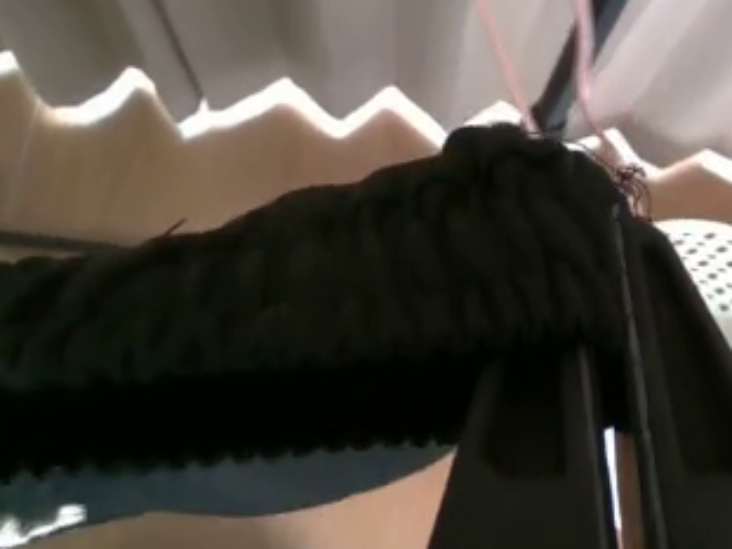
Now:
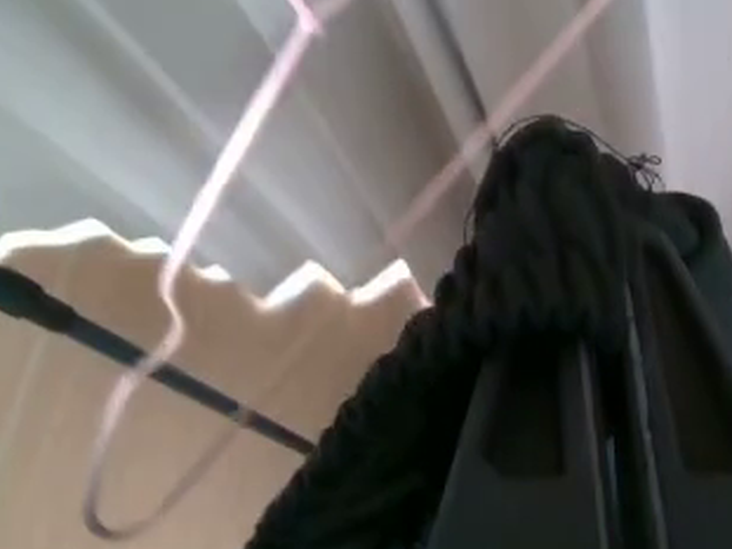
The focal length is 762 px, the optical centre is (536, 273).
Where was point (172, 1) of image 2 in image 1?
out of view
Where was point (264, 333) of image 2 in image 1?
out of view
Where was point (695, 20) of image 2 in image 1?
out of view
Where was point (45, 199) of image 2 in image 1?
out of view
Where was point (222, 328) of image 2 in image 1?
out of view
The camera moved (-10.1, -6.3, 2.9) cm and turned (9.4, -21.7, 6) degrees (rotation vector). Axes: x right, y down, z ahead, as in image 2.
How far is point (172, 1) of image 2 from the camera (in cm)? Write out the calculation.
Same point in image 1: out of view, so can't triangulate
Depth ~ 78.4 cm
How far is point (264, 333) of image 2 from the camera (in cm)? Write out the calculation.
Same point in image 1: out of view, so can't triangulate
Depth ~ 154.4 cm
